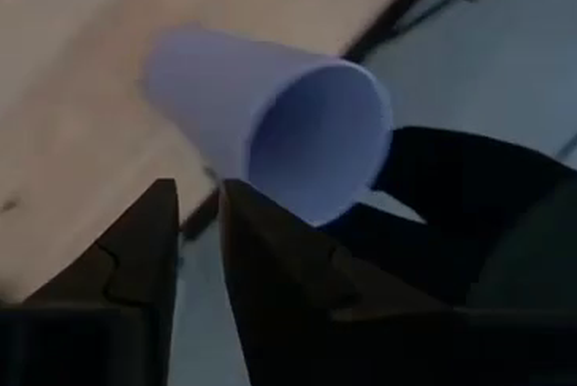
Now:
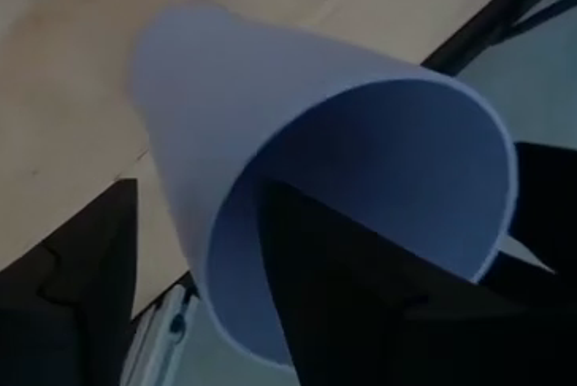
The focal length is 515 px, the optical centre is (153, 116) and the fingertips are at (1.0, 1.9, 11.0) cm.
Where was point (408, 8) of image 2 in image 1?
[321, 22]
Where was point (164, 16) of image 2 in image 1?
[164, 35]
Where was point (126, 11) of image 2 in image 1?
[139, 34]
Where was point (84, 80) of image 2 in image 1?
[112, 84]
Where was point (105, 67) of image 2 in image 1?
[125, 75]
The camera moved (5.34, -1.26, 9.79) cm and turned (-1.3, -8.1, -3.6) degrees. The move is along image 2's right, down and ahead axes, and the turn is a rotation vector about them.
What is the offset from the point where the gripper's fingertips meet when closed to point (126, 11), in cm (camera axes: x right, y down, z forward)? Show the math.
Same point in image 1: (139, 34)
Lens distortion: small
Corrected for the turn = (139, 34) rotated by (1.3, 8.1, 3.6) degrees = (218, 23)
Disparity in x = 218 - 126 = 92 px
Pixels from centre = 218 - 153 = 65 px
Depth = (focal length * move right - pixels from centre * move ahead) / disparity = (515 * 5.34 - 65 * 9.79) / 92 = (2750.1 - 636.35) / 92 = 2113.75 / 92 = 23.0 cm
Right of the camera = (x - centre x) * depth / focal length = (126 - 153) * 23.0 / 515 = -1.2 cm
Down from the camera = (y - centre y) * depth / focal length = (11 - 116) * 23.0 / 515 = -4.7 cm
Offset = (right, down, depth) - fingertips = (-1.2, -4.7, 23.0) - (1.0, 1.9, 11.0) = (-2.2, -6.6, 12.0) cm
Is that point where the fingertips would close? no
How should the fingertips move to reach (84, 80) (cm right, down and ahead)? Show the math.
Same point in image 1: (112, 84)
Lens distortion: small
Corrected for the turn = (112, 84) rotated by (1.3, 8.1, 3.6) degrees = (187, 72)
Disparity in x = 187 - 84 = 103 px
Pixels from centre = 187 - 153 = 34 px
Depth = (focal length * move right - pixels from centre * move ahead) / disparity = (515 * 5.34 - 34 * 9.79) / 103 = (2750.1 - 332.86) / 103 = 2417.24 / 103 = 23.5 cm
Right of the camera = (x - centre x) * depth / focal length = (84 - 153) * 23.5 / 515 = -3.1 cm
Down from the camera = (y - centre y) * depth / focal length = (80 - 116) * 23.5 / 515 = -1.6 cm
Offset = (right, down, depth) - fingertips = (-3.1, -1.6, 23.5) - (1.0, 1.9, 11.0) = (-4.1, -3.5, 12.5) cm
Is that point where the fingertips would close? no
